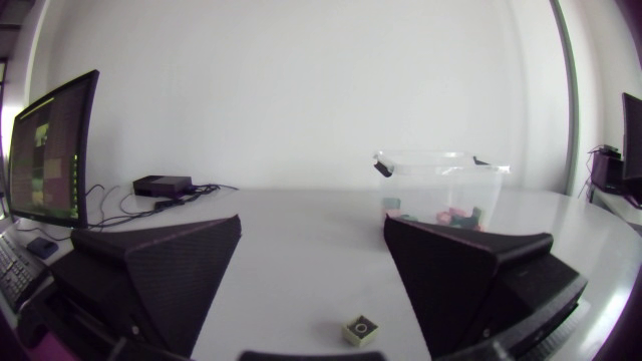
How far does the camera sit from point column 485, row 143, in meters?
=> 0.745 m.
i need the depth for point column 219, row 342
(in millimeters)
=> 198 mm.
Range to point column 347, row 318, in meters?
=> 0.250 m.
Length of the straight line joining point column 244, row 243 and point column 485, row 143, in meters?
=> 0.948 m.
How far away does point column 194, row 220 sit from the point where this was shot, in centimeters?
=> 54.7 cm.
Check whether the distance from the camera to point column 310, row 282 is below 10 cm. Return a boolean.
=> False
